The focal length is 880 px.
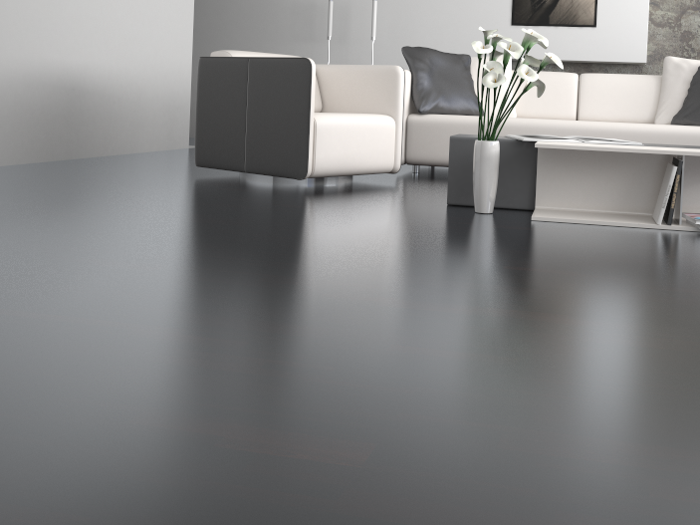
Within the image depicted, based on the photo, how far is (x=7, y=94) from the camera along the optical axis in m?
4.99

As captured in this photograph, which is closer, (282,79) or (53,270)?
(53,270)

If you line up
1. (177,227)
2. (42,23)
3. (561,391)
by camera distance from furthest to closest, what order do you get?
(42,23) > (177,227) > (561,391)

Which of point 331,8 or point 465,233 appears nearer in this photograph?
point 465,233

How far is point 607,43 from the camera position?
24.0 ft

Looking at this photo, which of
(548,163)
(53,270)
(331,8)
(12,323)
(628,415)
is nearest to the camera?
(628,415)

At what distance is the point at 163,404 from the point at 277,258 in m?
1.21

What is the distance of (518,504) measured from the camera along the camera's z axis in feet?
3.60

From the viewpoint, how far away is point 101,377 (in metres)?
1.52

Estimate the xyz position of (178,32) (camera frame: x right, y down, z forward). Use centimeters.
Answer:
(-134, -178, 672)

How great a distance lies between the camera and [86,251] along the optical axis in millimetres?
2601

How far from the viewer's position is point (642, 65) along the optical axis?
7528mm

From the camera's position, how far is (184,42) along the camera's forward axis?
269 inches

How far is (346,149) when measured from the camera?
454cm

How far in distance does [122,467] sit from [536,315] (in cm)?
110

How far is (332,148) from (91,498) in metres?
3.47

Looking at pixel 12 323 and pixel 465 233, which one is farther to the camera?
pixel 465 233

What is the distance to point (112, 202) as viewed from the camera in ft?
12.0

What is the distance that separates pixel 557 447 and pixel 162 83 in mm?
5816

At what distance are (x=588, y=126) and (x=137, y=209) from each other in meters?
2.90

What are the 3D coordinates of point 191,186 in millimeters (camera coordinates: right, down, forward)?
(-775, -374, 4354)

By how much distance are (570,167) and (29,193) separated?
2.34 m

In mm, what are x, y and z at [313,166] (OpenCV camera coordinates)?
(-186, -478, 4400)
